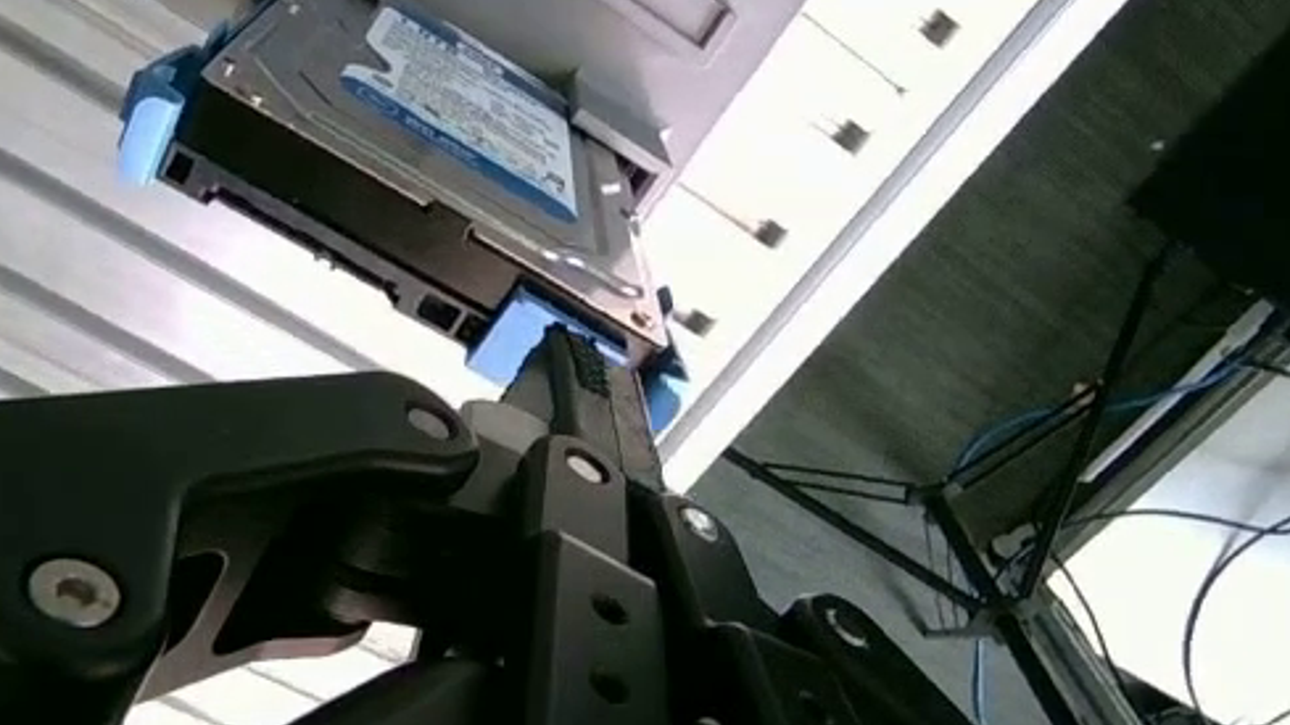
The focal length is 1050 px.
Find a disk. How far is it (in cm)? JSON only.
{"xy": [426, 117], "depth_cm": 22.6}
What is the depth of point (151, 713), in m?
0.48
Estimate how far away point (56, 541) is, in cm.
7.6
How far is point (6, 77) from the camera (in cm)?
32.9
